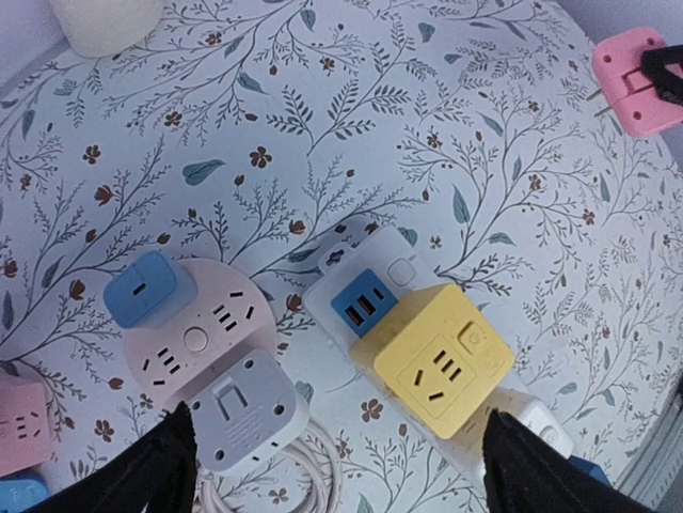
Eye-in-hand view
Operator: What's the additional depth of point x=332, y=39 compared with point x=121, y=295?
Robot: About 0.132 m.
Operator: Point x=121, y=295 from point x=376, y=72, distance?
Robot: About 0.265 m.
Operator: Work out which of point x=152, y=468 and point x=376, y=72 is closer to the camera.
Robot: Point x=152, y=468.
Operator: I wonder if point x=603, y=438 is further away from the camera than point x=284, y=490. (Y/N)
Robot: Y.
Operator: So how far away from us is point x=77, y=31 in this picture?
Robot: About 0.219 m.
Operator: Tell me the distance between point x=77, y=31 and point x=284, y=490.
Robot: About 0.406 m.
